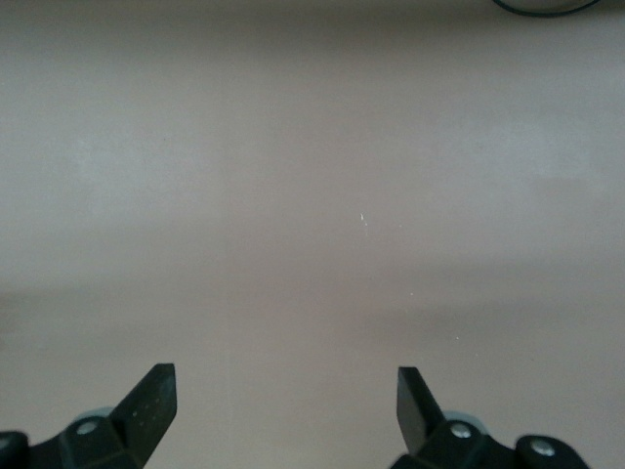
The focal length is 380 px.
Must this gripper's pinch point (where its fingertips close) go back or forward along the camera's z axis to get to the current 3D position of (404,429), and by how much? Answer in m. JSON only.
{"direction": "back", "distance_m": 0.029}

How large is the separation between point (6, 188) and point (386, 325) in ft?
1.929

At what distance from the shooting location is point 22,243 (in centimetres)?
54.4

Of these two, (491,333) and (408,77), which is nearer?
(408,77)

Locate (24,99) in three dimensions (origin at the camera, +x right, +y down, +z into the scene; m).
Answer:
(-0.406, -0.192, 0.525)

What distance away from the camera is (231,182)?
546mm

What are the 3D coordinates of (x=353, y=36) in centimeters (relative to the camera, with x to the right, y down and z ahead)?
(5.4, -28.2, 53.1)

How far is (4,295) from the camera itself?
21.66 inches

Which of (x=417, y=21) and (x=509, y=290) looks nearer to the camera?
(x=417, y=21)

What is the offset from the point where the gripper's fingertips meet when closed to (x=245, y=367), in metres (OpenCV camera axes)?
(-0.095, 0.140, 0.409)

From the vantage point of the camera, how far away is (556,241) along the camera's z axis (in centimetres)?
57.0

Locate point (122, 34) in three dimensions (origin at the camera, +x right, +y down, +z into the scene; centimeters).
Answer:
(-26.8, -28.0, 52.0)

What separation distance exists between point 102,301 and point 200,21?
16.83 inches

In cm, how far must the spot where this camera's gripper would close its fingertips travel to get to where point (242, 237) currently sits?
40.6

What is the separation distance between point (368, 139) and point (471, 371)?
39.1cm

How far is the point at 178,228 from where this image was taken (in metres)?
0.550

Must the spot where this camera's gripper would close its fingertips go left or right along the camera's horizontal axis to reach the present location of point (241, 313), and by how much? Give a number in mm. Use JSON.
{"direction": "left", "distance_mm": 99}

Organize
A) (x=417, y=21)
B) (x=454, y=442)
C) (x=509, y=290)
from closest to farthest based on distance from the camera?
(x=454, y=442) < (x=417, y=21) < (x=509, y=290)

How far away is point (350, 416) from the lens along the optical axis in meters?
0.586

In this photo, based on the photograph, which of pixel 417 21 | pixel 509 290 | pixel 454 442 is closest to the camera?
pixel 454 442

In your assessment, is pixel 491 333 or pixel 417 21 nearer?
pixel 417 21

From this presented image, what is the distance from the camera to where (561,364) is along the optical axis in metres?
0.589

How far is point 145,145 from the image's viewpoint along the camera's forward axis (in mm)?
537

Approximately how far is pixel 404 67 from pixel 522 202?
0.266m

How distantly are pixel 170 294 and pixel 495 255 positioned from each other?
491 millimetres

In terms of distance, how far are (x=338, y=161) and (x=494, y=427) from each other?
485mm

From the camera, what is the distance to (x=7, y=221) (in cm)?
54.0
